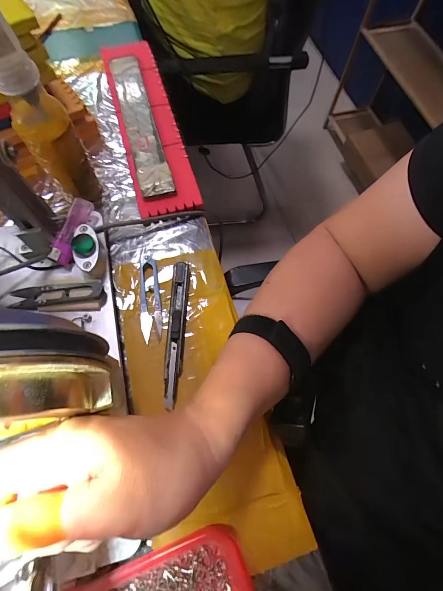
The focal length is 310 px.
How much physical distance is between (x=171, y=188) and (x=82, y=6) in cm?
53.0

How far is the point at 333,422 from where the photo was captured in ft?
1.13

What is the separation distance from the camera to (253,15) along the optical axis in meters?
0.70

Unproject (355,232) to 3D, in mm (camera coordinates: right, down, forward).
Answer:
(119, -56, 274)

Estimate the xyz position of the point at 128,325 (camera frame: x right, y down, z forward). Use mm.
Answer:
(-104, 33, 344)

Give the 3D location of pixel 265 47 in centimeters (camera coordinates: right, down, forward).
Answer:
(11.4, -63.4, 79.1)

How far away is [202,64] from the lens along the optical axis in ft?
2.40

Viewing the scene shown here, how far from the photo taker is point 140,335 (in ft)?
1.11

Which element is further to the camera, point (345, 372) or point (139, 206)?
point (139, 206)

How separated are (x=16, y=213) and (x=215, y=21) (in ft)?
2.28

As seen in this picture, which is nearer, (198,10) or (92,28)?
(92,28)

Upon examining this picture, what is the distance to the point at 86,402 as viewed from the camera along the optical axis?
182mm

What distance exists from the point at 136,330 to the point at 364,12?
1408 millimetres

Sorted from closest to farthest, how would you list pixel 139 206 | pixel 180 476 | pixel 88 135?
pixel 180 476 < pixel 139 206 < pixel 88 135

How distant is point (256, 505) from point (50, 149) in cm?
40.9

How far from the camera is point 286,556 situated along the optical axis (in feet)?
0.87

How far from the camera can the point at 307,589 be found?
0.844ft

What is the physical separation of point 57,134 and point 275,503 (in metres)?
0.42

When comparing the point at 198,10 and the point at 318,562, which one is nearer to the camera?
the point at 318,562

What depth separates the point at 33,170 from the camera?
423 mm

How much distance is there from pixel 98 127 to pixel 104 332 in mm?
328

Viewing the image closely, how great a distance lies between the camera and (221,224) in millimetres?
1316

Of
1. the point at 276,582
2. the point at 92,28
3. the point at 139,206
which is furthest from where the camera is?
the point at 92,28
